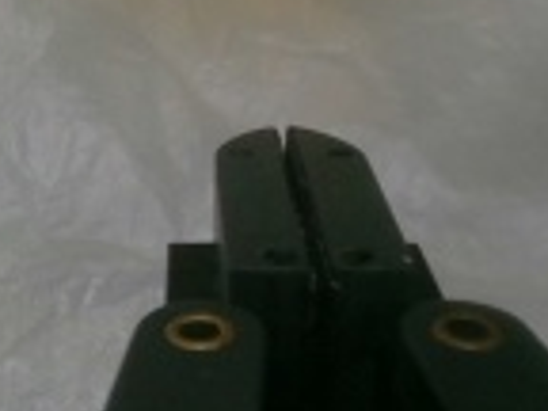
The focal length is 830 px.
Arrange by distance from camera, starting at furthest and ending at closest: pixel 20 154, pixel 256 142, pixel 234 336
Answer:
pixel 20 154
pixel 256 142
pixel 234 336

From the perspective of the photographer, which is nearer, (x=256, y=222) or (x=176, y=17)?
(x=256, y=222)

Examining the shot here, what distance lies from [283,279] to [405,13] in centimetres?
10.7

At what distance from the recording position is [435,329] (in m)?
0.076

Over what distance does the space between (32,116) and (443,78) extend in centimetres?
7.9

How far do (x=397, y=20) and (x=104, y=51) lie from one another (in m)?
0.061

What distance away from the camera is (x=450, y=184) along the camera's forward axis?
5.79 inches

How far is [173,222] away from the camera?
13.6 centimetres

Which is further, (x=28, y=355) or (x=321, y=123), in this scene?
(x=321, y=123)

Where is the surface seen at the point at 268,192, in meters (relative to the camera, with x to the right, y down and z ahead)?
(-0.001, -0.002, 0.095)

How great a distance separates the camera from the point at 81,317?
0.124 m

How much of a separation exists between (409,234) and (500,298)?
17 mm

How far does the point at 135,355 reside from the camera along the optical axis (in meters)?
0.071

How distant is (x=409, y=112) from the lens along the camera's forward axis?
0.157 metres

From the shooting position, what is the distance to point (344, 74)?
161mm

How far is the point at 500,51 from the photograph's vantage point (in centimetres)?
17.0

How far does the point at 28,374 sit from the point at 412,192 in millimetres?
70

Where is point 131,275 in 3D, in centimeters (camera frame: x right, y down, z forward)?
(-2.3, 1.1, 12.9)

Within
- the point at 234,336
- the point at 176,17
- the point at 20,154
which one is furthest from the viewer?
the point at 176,17

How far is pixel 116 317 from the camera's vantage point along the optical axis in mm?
124

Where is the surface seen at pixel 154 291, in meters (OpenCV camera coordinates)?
(-0.019, 0.013, 0.128)

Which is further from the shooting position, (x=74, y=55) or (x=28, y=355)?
(x=74, y=55)
